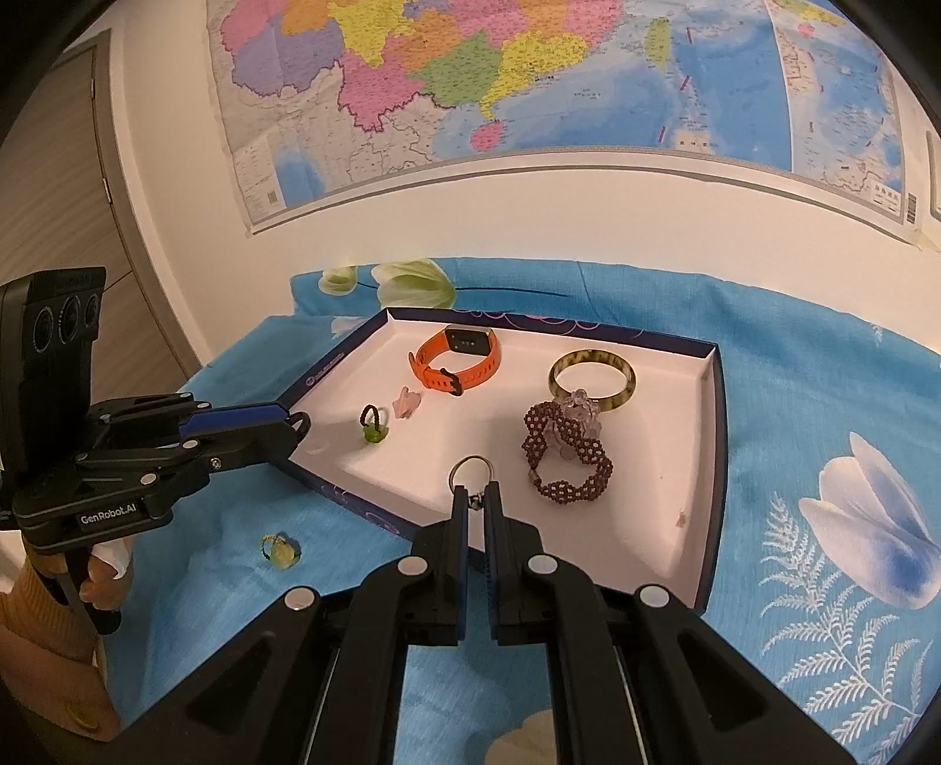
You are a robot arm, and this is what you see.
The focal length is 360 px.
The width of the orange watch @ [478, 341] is 0.07 m.
